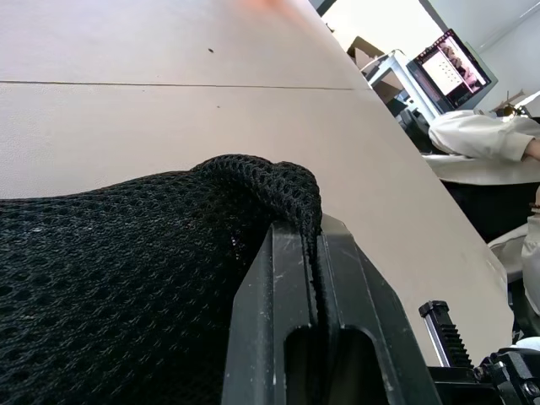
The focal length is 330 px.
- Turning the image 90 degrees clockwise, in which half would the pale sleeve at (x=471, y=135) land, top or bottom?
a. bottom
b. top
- a.
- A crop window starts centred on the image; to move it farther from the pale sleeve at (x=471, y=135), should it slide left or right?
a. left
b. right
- a.
